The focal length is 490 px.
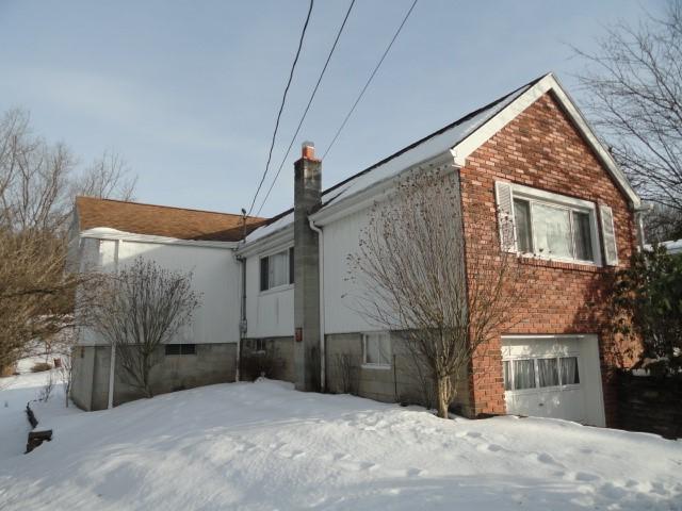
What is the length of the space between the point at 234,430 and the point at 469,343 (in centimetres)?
352

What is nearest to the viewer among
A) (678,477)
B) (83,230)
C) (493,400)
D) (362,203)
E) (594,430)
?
(678,477)

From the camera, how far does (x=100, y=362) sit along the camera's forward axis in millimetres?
12031

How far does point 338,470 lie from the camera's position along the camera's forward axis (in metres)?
4.94

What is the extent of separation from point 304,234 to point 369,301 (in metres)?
2.55

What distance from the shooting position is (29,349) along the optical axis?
9.79 m

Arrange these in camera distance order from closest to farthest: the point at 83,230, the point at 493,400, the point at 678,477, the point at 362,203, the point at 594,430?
the point at 678,477
the point at 594,430
the point at 493,400
the point at 362,203
the point at 83,230

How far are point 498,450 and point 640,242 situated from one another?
294 inches

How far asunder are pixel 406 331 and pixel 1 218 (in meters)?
9.34

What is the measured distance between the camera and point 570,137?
31.8 ft

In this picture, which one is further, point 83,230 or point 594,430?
point 83,230

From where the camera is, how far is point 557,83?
9422 mm

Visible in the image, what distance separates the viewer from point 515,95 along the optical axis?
900 cm

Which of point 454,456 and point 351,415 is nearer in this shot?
point 454,456

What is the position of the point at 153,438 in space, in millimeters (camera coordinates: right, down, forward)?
(-2818, 2754, 7352)

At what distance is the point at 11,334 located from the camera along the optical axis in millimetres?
9023

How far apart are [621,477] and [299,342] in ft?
22.4

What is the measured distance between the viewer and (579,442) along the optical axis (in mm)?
5398

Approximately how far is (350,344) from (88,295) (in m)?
6.09

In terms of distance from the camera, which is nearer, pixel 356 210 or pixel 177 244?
pixel 356 210

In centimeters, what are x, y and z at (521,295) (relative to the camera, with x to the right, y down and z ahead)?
(286, 63, 773)

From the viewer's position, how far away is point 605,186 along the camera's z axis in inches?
392

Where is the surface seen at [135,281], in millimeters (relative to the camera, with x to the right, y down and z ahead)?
(-5210, 663, 12391)
